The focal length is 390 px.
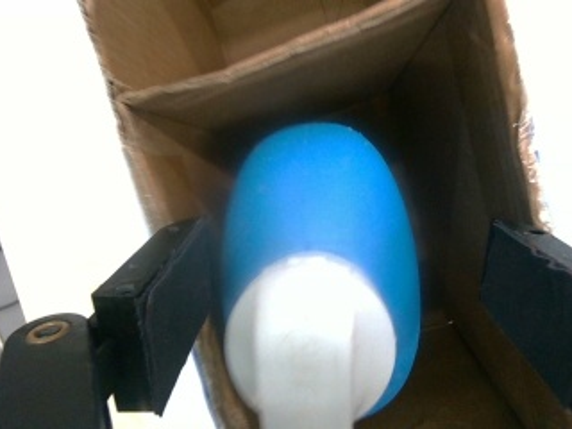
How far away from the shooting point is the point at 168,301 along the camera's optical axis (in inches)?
2.88

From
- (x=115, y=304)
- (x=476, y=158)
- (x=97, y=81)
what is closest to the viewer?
(x=115, y=304)

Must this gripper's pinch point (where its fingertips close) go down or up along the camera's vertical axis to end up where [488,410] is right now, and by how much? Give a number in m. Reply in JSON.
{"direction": "down", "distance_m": 0.070}

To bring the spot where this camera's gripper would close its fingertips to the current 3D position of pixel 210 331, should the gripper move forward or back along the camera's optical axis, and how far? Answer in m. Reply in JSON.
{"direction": "back", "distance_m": 0.017}

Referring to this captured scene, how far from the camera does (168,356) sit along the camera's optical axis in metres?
0.073

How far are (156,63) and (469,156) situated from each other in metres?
0.110

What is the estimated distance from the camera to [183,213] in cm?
11.3

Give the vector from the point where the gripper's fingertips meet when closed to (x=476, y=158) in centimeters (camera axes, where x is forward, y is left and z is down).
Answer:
(1.1, -4.5, -2.5)

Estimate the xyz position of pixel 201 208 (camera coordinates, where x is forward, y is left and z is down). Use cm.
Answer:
(12.2, 2.6, -0.2)

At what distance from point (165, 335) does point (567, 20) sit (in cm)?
29.4

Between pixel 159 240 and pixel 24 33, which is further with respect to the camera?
pixel 24 33

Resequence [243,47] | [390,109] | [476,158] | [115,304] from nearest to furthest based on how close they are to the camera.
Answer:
1. [115,304]
2. [476,158]
3. [390,109]
4. [243,47]

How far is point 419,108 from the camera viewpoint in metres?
0.173

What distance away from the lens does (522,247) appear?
0.075 metres

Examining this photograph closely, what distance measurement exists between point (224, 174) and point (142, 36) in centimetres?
5.9

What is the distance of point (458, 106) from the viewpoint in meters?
0.126

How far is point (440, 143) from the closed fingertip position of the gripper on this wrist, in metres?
0.074

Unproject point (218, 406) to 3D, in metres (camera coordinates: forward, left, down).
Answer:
(0.108, 0.018, 0.053)

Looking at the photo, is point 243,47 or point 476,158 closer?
point 476,158

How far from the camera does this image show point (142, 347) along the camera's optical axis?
0.066m

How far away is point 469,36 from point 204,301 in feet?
0.324

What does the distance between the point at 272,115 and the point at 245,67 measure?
2.80 inches

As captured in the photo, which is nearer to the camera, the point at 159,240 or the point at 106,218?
the point at 159,240

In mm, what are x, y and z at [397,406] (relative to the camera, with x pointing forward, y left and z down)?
(171, -50, 87)

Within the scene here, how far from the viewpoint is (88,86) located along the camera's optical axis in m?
0.278

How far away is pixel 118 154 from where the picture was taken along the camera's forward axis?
27.7cm

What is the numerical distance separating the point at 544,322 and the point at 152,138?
4.10 inches
